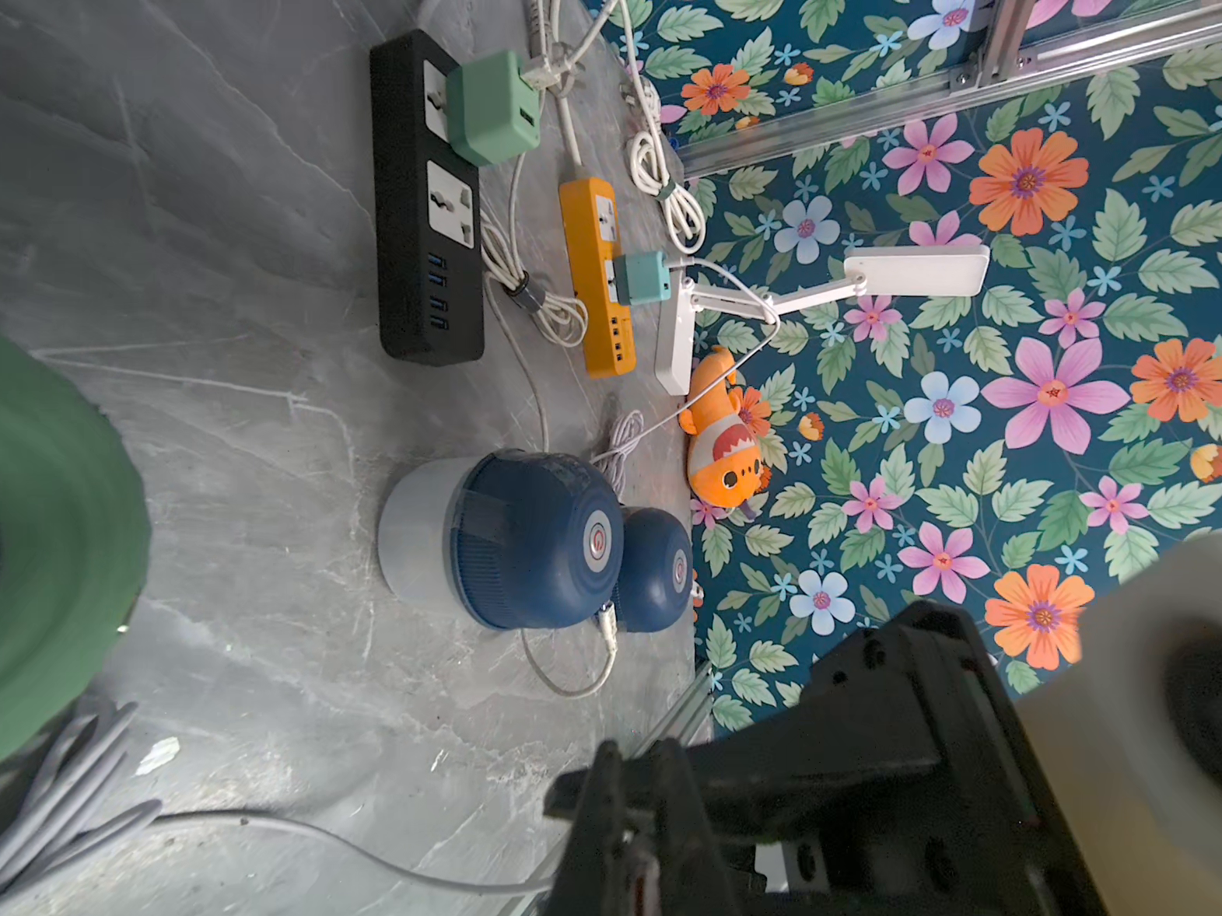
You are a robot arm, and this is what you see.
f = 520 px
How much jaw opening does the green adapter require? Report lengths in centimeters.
5.2 cm
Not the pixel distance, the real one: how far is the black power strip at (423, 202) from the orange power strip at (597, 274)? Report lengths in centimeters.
20.4 cm
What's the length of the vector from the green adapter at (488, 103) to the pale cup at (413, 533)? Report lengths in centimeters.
21.3 cm
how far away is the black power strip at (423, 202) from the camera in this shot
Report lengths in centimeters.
27.2 cm
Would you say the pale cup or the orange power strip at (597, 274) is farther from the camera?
The orange power strip
